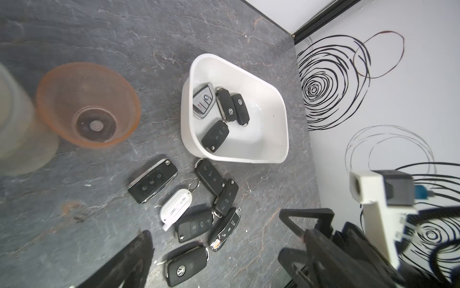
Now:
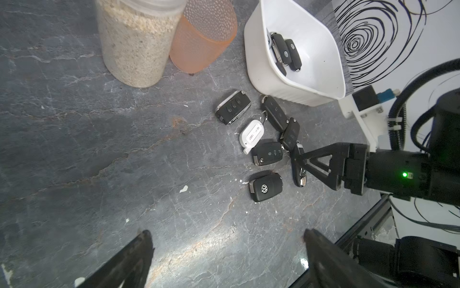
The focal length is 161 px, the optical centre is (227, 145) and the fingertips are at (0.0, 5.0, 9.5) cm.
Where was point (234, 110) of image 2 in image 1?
[151, 187]
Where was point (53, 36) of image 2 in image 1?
out of view
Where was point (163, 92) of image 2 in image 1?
[55, 173]
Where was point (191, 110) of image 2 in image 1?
[95, 189]
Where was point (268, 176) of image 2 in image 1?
[189, 252]
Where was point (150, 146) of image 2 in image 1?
[21, 247]
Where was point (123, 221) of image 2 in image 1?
out of view
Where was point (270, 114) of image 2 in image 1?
[203, 179]
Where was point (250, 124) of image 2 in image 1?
[174, 196]
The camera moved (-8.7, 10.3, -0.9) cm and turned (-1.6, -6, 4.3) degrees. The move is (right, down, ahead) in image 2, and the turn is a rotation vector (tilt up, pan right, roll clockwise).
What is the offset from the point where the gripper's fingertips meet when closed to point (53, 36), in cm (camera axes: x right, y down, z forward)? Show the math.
Match in image 1: out of view, so can't triangulate
Depth ~ 16.0 cm
Right of the camera ~ -17.4 cm
Down from the camera ~ -10.2 cm
From the fingertips = (right, down, depth) - fingertips = (-17.4, -10.2, 16.0) - (0.0, 5.0, 9.5) = (-17.4, -15.2, 6.5) cm
Between the fingers? no
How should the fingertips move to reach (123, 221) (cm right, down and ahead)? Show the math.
Match in image 1: out of view, so can't triangulate
Depth ~ 16.6 cm
Right of the camera ~ -10.8 cm
Down from the camera ~ 7.3 cm
From the fingertips = (right, down, depth) - fingertips = (-10.8, 7.3, 16.6) - (0.0, 5.0, 9.5) = (-10.8, 2.3, 7.1) cm
Between the fingers? no
